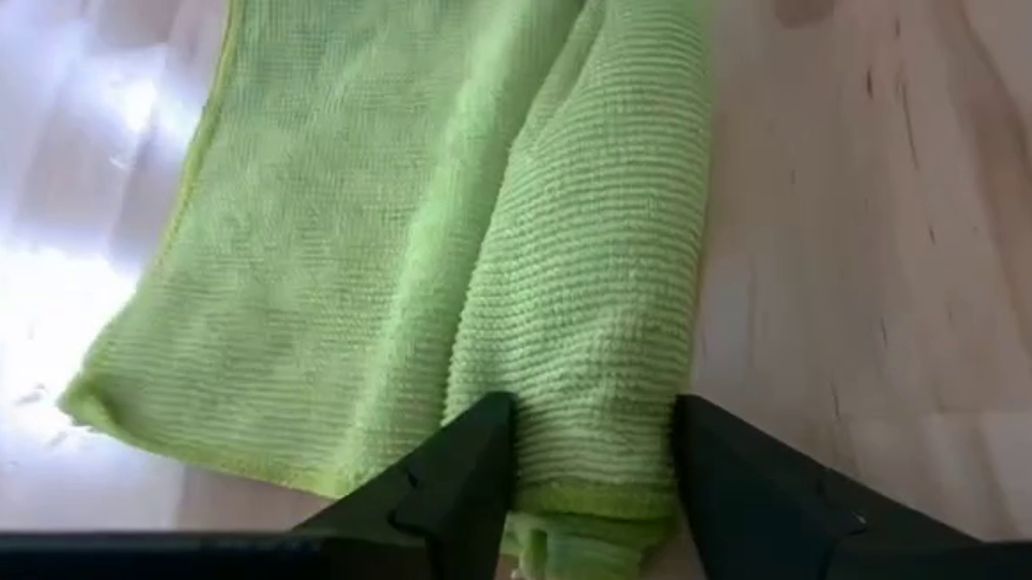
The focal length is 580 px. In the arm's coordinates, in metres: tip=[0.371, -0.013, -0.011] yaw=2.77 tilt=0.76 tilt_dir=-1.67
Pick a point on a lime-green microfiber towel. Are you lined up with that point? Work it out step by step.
Lime-green microfiber towel: at (431, 244)
Where the gripper would land if lowered straight down: (604, 422)
Error right in the image: about -0.035 m
Error up in the image: about 0.039 m
Image right, in the arm's axes = (cos(yaw), sin(yaw)) = (cos(2.77), sin(2.77)) = (-0.932, 0.363)
Image up, in the arm's axes = (-sin(yaw), cos(yaw)) = (-0.363, -0.932)
Move = error right * image right + error up * image up = -0.035 * (-0.932, 0.363) + 0.039 * (-0.363, -0.932) = (0.018, -0.049) m
Target = tip + move = (0.371, -0.013) + (0.018, -0.049) = (0.389, -0.062) m
Distance to move = sqrt(0.018^2 + (-0.049)^2) = 0.052 m
Lined up (within 0.02 m)? 0.052 >= 0.02, so no
